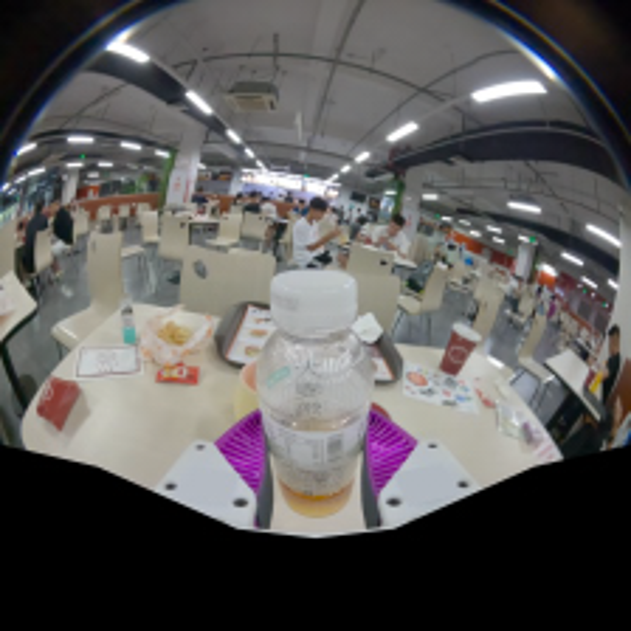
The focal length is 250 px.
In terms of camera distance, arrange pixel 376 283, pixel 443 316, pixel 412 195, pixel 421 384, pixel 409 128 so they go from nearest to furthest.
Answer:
pixel 421 384 → pixel 376 283 → pixel 409 128 → pixel 443 316 → pixel 412 195

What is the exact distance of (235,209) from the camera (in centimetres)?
498.1

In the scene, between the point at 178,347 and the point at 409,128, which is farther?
the point at 409,128

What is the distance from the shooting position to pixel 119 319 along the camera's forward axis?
48.5 cm

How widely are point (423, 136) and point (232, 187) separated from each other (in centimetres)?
586.6

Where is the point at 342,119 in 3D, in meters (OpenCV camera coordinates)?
(0.606, -4.479, 4.289)

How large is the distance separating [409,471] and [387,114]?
5549 mm

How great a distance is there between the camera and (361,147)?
5.745 metres

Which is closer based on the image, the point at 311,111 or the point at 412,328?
the point at 412,328

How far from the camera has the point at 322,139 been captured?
569.5cm

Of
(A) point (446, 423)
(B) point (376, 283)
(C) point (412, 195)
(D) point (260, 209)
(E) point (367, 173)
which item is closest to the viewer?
(A) point (446, 423)

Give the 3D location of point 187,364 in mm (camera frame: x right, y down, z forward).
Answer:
(-252, 98, 430)

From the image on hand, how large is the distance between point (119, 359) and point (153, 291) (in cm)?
280.6

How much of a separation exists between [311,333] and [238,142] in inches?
295.12

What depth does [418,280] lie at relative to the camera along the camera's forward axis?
2718 millimetres

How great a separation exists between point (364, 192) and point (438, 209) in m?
2.500

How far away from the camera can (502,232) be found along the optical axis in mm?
5686

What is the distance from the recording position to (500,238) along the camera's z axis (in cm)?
584.7

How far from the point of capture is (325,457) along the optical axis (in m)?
0.101

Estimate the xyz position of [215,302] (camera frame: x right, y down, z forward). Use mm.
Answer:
(-363, -43, 841)

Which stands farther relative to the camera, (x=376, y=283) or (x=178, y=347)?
(x=376, y=283)

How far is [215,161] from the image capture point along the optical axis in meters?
6.445

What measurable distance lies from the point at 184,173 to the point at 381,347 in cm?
740.5
